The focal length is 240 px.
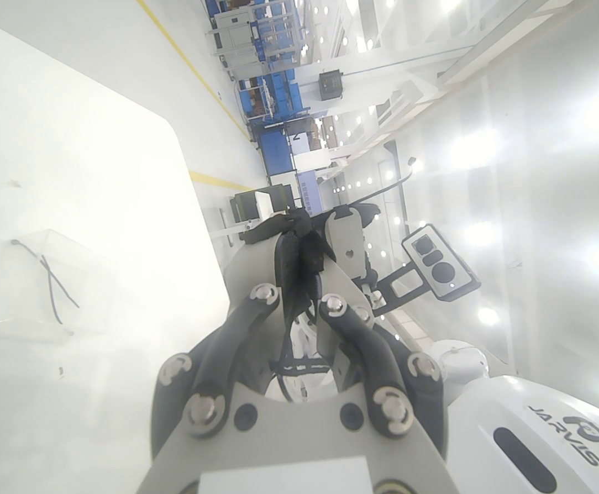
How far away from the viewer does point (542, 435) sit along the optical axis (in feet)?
0.935

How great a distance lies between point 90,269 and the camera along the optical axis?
1.121 feet

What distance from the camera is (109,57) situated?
155.7 centimetres

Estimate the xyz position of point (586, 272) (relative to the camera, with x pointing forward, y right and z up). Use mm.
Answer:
(3242, 3875, -335)

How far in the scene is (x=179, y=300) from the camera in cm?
53.4

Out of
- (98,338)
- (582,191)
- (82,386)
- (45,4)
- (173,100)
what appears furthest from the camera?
(582,191)

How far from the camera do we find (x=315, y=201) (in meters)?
6.483

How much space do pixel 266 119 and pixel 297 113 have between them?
2.505 feet

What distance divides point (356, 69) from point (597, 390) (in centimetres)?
653.0

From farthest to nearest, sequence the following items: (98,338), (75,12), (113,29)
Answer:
1. (113,29)
2. (75,12)
3. (98,338)

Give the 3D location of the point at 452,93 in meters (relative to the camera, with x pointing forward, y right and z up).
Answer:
(4.598, 2.956, 2.958)

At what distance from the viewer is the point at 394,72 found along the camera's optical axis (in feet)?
16.392

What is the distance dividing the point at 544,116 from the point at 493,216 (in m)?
1.593

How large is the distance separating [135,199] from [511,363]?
6.115m

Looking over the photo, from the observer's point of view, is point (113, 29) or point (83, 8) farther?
point (113, 29)

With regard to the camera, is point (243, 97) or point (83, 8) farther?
point (243, 97)

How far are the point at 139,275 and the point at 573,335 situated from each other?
17.603 feet

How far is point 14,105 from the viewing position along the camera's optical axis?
296 mm

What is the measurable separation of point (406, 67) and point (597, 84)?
3049 millimetres

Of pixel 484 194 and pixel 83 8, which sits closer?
pixel 83 8

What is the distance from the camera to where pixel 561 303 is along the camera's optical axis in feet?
11.731

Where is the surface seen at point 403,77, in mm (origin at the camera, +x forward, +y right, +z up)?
(5066, 2195, 3598)

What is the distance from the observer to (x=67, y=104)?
0.368 metres
